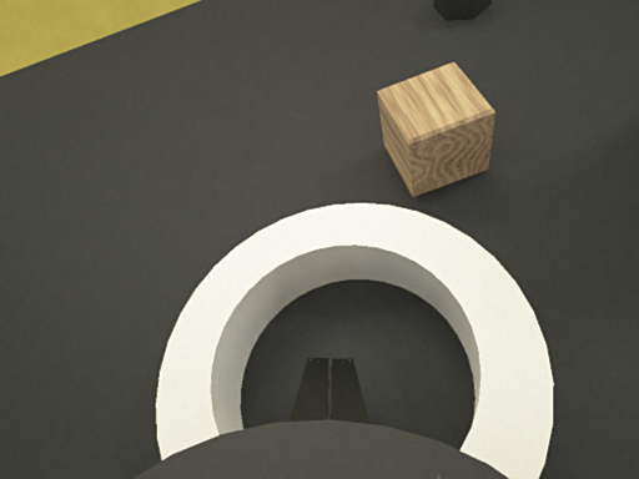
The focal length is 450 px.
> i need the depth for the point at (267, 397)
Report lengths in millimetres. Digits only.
149
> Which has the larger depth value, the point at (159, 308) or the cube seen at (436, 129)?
point at (159, 308)
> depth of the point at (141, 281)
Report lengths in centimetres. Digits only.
18.8
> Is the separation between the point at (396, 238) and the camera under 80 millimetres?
No
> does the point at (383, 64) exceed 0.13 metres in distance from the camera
Yes
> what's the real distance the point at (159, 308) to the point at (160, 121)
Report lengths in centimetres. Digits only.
11.6
